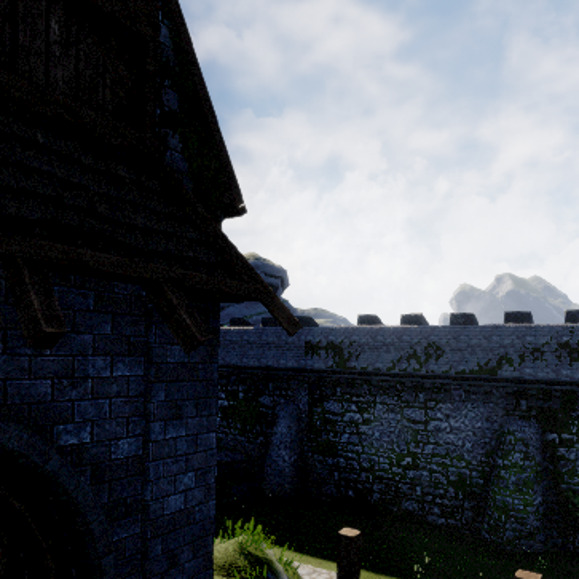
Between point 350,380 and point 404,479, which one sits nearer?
point 404,479

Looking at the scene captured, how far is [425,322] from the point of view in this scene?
31763mm

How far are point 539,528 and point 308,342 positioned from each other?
50.5 feet

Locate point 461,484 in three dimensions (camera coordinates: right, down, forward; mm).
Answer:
(8802, 10085, 24996)

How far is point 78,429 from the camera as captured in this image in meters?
4.06

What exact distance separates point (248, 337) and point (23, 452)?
1179 inches

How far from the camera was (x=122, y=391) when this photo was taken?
4.45m

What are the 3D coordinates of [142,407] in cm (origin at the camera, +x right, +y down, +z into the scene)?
(-137, 113, 463)

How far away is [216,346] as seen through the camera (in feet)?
17.9

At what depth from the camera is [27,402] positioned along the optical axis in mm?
3739

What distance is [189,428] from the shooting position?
16.5 ft

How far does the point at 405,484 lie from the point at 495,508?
17.1 ft

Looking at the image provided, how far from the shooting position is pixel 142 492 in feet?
14.9

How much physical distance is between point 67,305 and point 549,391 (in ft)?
80.0

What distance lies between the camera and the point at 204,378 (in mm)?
5269

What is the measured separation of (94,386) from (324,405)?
87.9 ft

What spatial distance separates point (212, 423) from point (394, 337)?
23.3 meters

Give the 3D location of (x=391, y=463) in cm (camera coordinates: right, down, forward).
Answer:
(565, 979, 2719)

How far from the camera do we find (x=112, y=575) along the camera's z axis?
3881 mm
